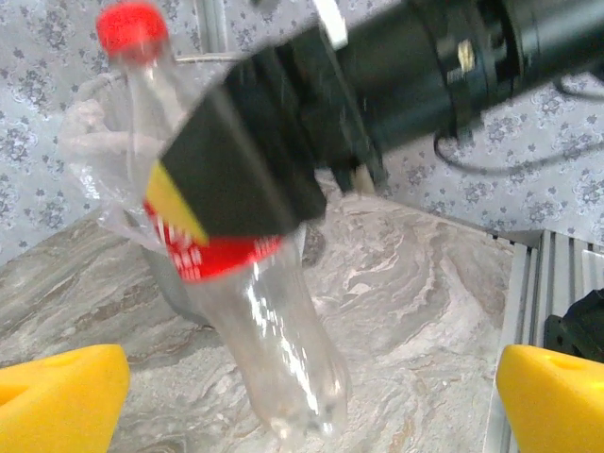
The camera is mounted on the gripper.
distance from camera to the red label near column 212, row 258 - 173 millimetres.
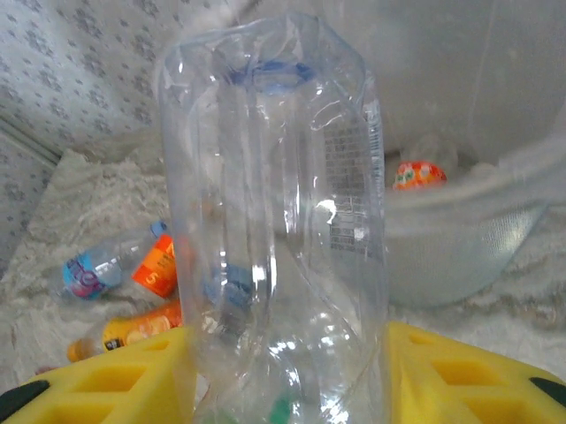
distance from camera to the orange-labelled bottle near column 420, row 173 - 395 millimetres.
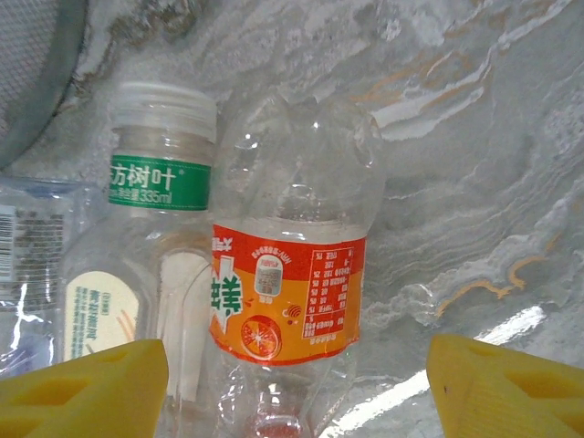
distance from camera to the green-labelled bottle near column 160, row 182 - 132 millimetres.
